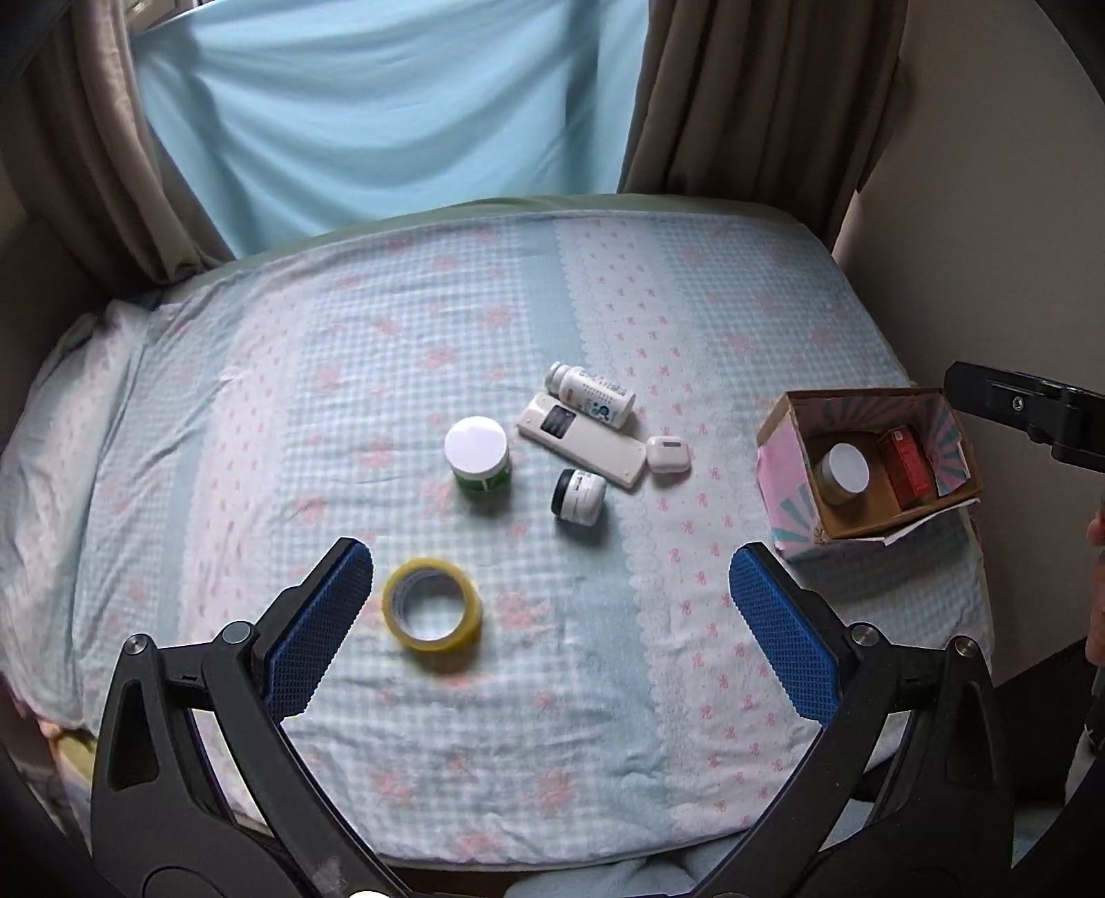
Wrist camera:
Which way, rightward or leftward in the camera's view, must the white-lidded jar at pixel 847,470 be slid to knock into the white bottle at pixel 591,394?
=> leftward
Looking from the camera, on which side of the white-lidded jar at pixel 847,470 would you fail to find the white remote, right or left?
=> right
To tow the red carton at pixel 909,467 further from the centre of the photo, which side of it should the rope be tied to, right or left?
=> right
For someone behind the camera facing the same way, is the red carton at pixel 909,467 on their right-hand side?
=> yes
